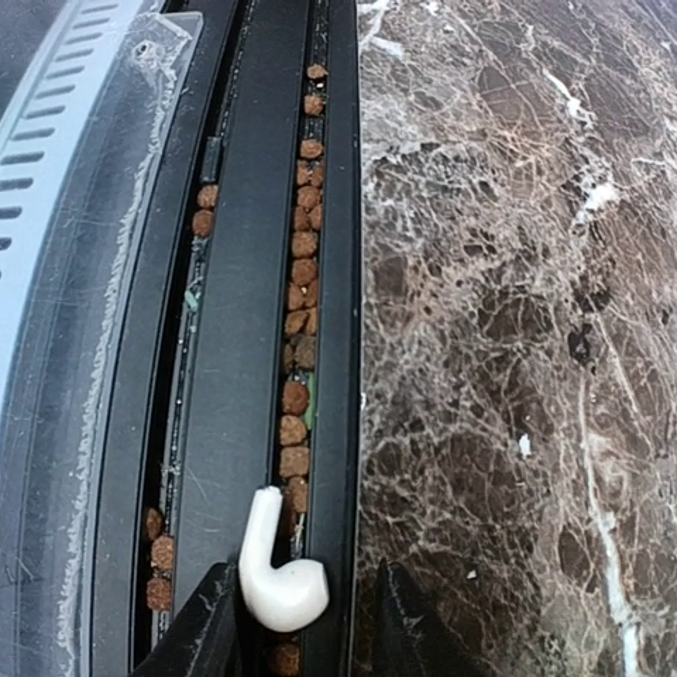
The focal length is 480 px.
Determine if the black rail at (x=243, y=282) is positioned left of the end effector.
Yes
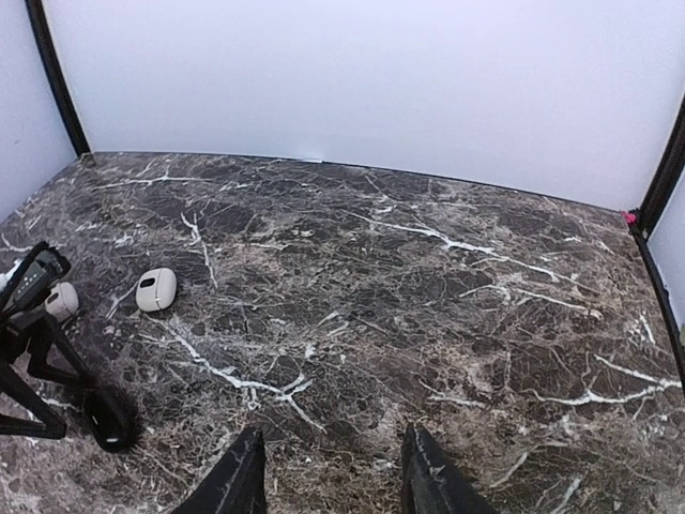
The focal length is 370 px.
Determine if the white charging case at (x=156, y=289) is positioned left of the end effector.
Yes
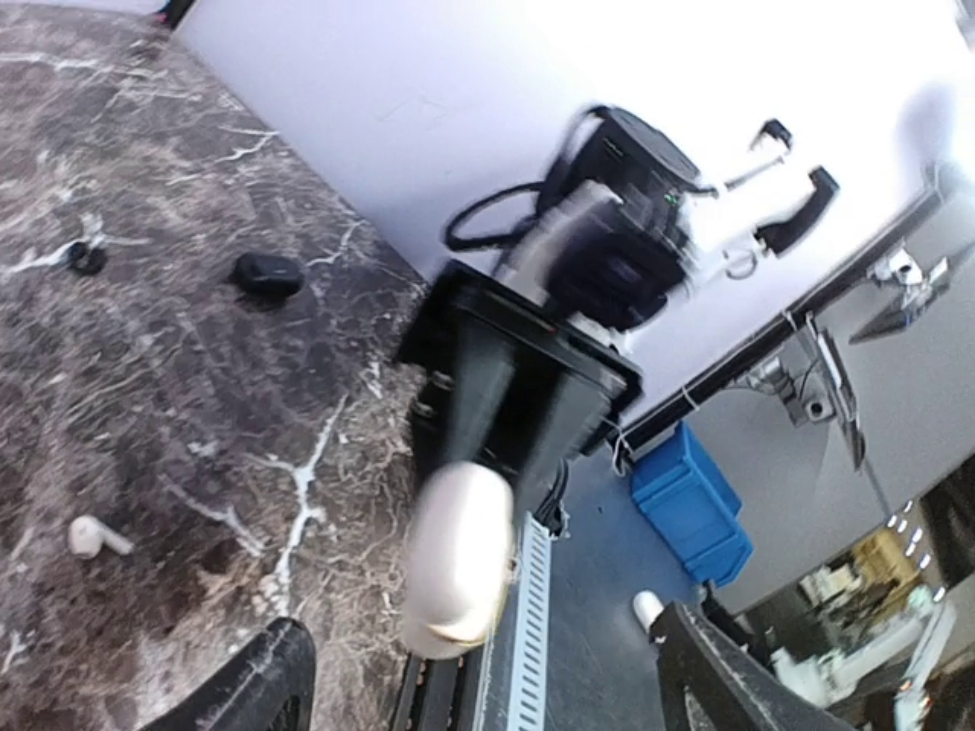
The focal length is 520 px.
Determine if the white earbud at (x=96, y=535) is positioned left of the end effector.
Yes
